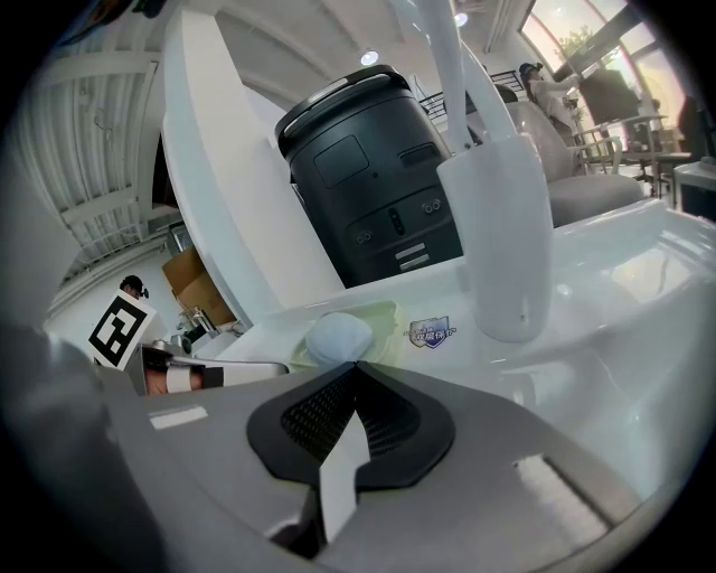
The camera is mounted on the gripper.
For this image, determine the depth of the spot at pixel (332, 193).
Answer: 49.9 cm
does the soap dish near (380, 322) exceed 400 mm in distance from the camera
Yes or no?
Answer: no
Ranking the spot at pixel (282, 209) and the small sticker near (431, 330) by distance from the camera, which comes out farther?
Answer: the spot at pixel (282, 209)
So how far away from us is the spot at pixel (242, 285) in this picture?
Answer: 38.6 cm
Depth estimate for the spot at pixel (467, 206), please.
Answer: 7.3 cm
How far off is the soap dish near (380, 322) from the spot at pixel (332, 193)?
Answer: 47.5 cm
